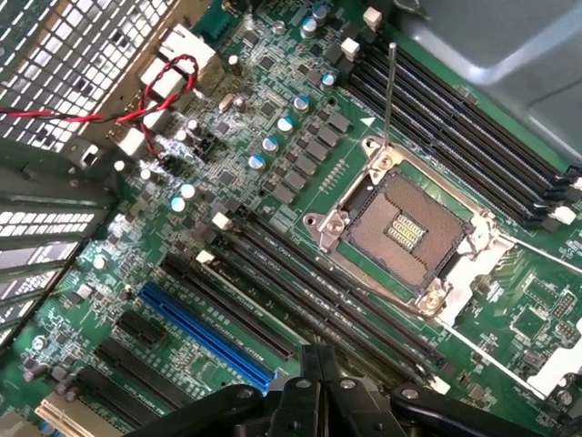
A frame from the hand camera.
- Is the separation between the point at (231, 52) and the camera under 44 cm? (yes/no)
- Yes
- So how far away from us is the open CPU socket at (405, 232) in this picture? I need it in cm.
- Around 20.7 cm
- What's the spatial distance between the open CPU socket at (405, 232) and the point at (425, 352)? I need it in cm.
- Around 7.0 cm
- Can you estimate how far the point at (103, 126) is from the point at (411, 14)? I need it in cm.
- Around 17.5 cm
- Give the 3D distance separating the point at (250, 138) and the point at (231, 52). I need it in cm.
- Around 5.1 cm
- What's the 3D distance the point at (417, 311) to the point at (346, 343)? I need it in cm.
- Around 4.5 cm
- How far away does the point at (417, 311) sit from the point where this was shot? I need it in cm.
- Around 20.5 cm
- Check: the point at (103, 126) nearer than 40 cm to camera? (yes/no)
- Yes
